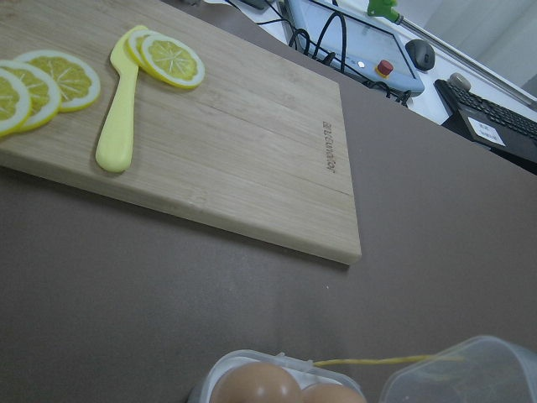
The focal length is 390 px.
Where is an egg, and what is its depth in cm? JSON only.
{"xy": [254, 382], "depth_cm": 18.7}
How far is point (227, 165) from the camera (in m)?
0.307
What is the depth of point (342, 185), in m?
0.359
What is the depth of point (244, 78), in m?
0.383
